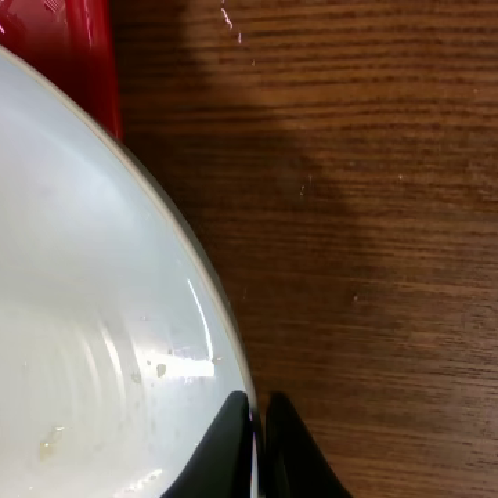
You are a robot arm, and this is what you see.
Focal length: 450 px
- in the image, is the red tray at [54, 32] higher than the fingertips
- Yes.
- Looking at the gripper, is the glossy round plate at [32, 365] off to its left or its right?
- Going by the photo, left.
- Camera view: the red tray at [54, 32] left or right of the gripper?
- Left.
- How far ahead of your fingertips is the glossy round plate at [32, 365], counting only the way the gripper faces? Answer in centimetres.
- About 2.2 centimetres, forward only.
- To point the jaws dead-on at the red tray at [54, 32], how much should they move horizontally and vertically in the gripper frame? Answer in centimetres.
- Move the gripper 4.8 centimetres to the left and 7.4 centimetres up.
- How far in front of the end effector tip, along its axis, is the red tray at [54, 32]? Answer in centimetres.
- Close to 4.4 centimetres.
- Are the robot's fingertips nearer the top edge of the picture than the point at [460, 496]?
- Yes.
